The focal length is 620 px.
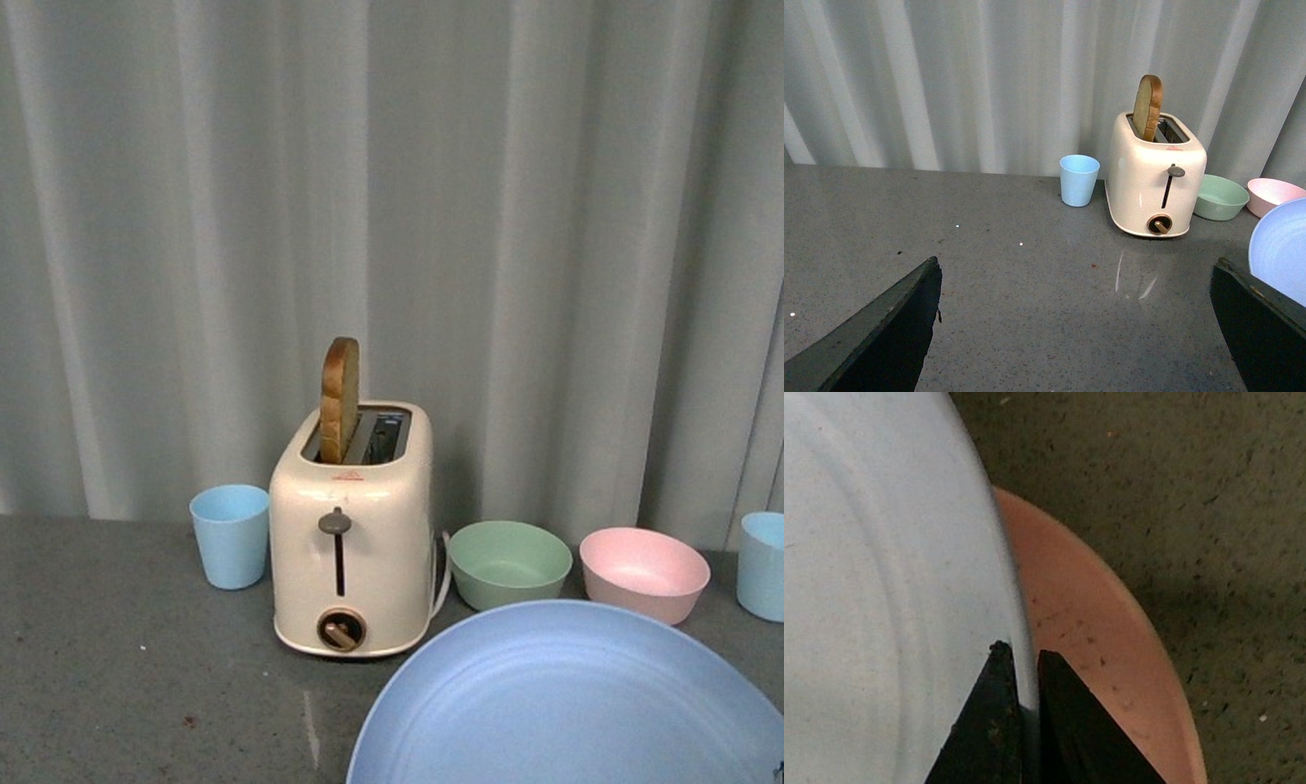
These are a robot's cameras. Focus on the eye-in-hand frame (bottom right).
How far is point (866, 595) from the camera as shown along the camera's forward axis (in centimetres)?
12.3

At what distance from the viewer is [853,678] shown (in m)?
0.124

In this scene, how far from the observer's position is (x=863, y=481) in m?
0.122

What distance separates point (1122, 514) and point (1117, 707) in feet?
0.232

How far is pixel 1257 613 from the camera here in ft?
0.678

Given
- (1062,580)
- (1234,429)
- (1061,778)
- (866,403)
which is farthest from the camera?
(1234,429)

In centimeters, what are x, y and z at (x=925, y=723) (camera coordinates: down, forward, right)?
(2.6, 11.9, -2.3)

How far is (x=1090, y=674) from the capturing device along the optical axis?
0.644 ft

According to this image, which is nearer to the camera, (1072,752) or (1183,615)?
(1072,752)

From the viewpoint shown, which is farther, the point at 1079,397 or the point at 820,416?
the point at 1079,397

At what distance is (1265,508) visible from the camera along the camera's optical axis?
216mm

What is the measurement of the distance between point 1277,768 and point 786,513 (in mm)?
154

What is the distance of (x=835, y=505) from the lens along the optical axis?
0.410ft

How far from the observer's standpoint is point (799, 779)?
128mm

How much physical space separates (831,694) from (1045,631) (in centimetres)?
8.7

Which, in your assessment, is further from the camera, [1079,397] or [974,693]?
[1079,397]

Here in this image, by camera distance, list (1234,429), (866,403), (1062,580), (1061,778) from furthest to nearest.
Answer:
(1234,429)
(1062,580)
(866,403)
(1061,778)

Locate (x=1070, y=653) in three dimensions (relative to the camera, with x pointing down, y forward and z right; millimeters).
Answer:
(20, 199, 7)

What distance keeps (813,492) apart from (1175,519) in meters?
0.134

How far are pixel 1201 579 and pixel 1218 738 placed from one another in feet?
0.166

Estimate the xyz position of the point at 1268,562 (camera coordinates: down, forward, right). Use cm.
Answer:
(-0.9, 21.1, 7.1)

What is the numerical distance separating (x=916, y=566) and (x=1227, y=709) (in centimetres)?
12.2

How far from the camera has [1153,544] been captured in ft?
0.722
